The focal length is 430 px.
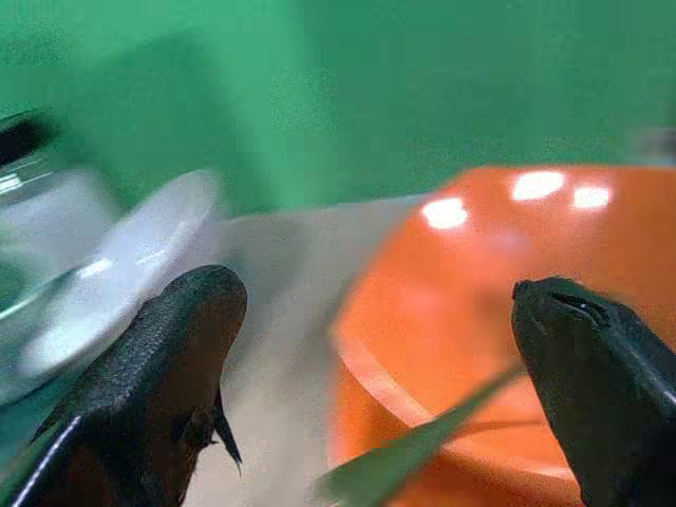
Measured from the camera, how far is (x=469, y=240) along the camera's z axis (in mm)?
238

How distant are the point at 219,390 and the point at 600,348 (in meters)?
0.072

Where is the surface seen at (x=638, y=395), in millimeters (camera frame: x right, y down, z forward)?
(43, 20, 61)

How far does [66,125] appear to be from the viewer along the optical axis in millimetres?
379

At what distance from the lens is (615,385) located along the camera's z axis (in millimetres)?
66

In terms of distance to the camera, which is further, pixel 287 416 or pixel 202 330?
pixel 287 416

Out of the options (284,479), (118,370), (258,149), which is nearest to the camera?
(118,370)

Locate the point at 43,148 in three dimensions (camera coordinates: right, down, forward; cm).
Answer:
(-24.9, -8.8, 35.8)

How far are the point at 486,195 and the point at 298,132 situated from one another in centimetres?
17.0

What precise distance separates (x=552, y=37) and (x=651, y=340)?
267 millimetres

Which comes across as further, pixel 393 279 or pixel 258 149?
pixel 258 149

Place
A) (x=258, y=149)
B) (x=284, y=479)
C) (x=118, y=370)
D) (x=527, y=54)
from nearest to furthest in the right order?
(x=118, y=370)
(x=284, y=479)
(x=527, y=54)
(x=258, y=149)

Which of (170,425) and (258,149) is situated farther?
(258,149)

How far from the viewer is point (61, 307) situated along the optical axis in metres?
0.279

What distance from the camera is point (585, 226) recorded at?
0.228 metres

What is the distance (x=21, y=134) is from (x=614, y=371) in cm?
41.5

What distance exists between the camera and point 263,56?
1.025 ft

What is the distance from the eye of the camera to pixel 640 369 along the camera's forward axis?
0.204 ft

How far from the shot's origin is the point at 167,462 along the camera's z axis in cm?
6.6

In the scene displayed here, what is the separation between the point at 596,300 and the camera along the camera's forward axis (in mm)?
76

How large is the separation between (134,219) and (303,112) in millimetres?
150

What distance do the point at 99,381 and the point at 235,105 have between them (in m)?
0.318

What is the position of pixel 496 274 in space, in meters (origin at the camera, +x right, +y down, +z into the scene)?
(0.085, 0.011, 0.235)
